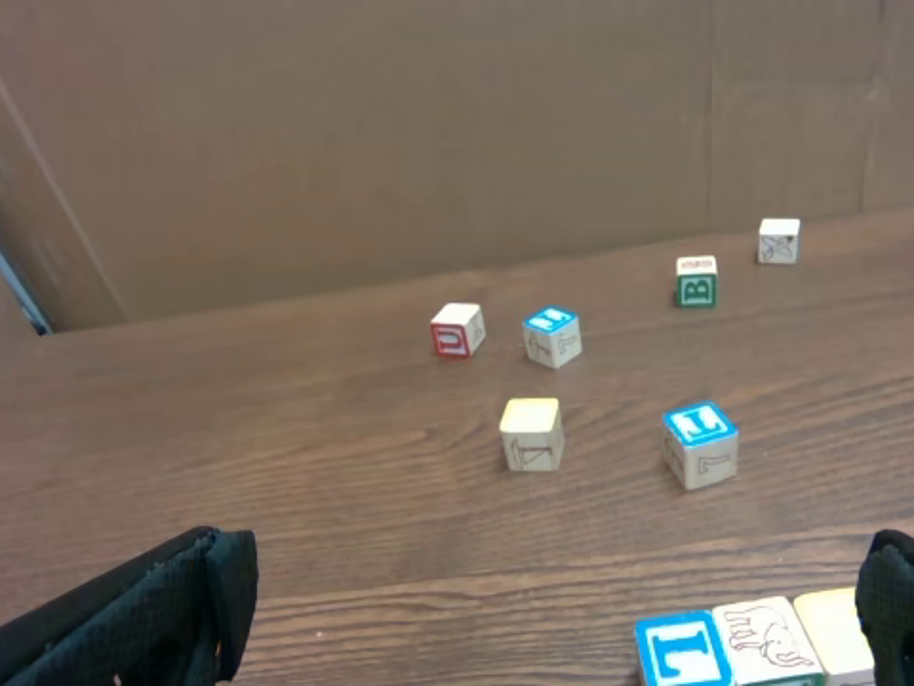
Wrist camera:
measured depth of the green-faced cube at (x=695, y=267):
472 mm
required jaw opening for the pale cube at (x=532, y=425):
33 mm
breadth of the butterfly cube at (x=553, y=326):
39 mm
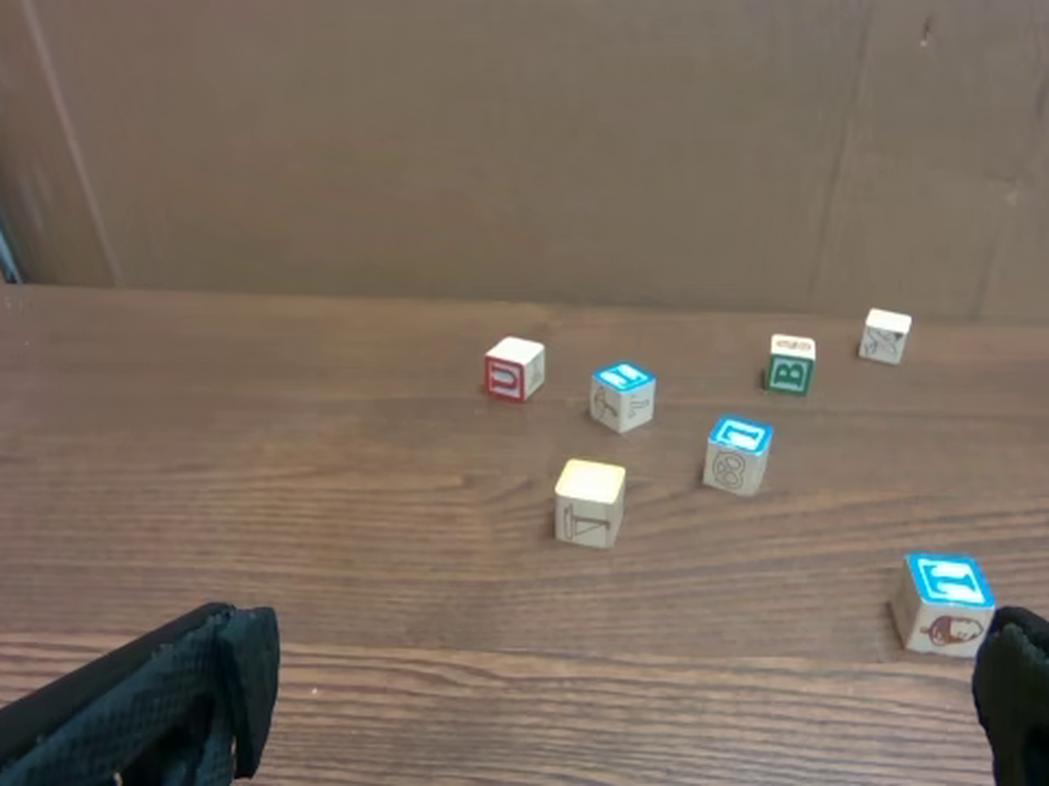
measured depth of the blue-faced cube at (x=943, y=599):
292 mm
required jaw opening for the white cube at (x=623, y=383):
40 mm
